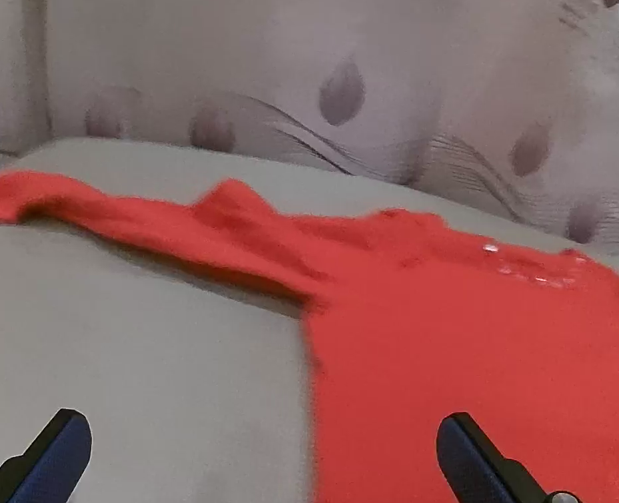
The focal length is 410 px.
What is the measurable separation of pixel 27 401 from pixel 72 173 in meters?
0.301

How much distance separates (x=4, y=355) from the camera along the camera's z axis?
0.175m

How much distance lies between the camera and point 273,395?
0.197m

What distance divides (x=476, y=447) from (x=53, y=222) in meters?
0.338

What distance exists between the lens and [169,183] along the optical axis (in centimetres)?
38.9

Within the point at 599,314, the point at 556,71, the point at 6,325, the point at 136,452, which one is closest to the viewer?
the point at 136,452

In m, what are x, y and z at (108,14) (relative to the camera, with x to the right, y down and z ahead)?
(-0.229, -0.294, 0.389)

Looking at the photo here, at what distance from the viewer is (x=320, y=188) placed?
1.429 ft

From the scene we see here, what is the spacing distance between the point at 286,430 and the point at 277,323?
0.076 meters

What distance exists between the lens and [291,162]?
1.634 feet

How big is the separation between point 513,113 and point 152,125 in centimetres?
43.5

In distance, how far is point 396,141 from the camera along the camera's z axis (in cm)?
46.9

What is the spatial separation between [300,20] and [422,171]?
0.222 meters

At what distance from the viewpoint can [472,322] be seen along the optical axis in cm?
26.2

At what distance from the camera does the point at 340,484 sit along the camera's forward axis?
149 millimetres

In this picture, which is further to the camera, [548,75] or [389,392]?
[548,75]

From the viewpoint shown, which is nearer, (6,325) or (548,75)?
(6,325)

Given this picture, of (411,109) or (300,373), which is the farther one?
(411,109)

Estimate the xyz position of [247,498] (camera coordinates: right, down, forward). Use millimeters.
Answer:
(-24, 102, 147)

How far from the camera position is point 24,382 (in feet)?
0.539

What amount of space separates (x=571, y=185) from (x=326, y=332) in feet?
1.383

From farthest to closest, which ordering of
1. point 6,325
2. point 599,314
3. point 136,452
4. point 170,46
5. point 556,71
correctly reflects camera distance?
point 170,46 → point 556,71 → point 599,314 → point 6,325 → point 136,452

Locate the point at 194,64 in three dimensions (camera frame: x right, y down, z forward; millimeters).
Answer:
(-129, -224, 433)
